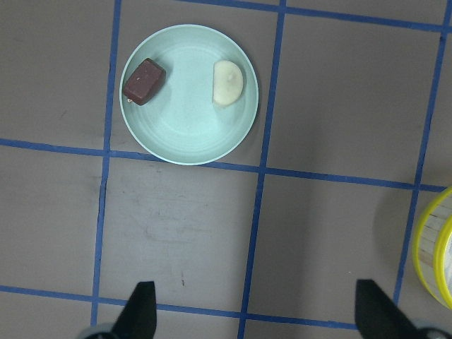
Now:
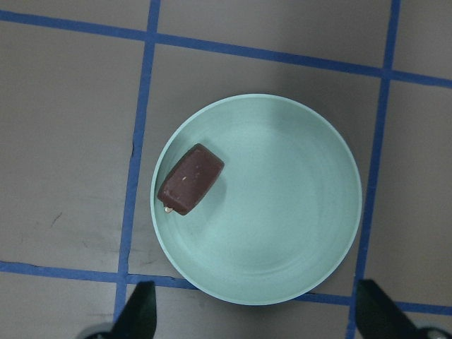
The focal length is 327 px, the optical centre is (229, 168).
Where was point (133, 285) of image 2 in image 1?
[113, 158]
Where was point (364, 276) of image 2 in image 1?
[268, 152]
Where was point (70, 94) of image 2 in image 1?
[68, 32]
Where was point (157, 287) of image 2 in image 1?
[129, 159]
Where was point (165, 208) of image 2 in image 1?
[128, 100]
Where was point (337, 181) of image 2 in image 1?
[245, 84]
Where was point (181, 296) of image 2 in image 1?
[145, 165]
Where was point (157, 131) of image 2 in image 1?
[124, 54]
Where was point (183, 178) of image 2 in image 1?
[138, 78]
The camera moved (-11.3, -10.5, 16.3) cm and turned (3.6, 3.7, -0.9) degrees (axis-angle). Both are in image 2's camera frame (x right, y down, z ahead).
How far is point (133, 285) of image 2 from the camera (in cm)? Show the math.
In image 1: (113, 158)
Lens distortion: small
With the camera's turn undone = (113, 158) rotated by (-3.6, -3.7, 0.9) degrees = (89, 177)
Disparity in y = 177 - 285 = -108 px
Pixels from centre = 177 - 168 = 9 px
Depth = (focal length * move down - pixels from centre * move ahead) / disparity = (327 * (-10.5) - 9 * 16.3) / (-108) = (-3433.5 - 146.7) / (-108) = -3580.2 / (-108) = 33.1 cm
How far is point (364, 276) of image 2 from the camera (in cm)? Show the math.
In image 1: (268, 152)
Lens distortion: small
With the camera's turn undone = (268, 152) rotated by (-3.6, -3.7, 0.9) degrees = (247, 173)
Disparity in x = 247 - 364 = -117 px
Pixels from centre = 247 - 229 = 18 px
Depth = (focal length * move right - pixels from centre * move ahead) / disparity = (327 * (-11.3) - 18 * 16.3) / (-117) = (-3695.1 - 293.4) / (-117) = -3988.5 / (-117) = 34.1 cm
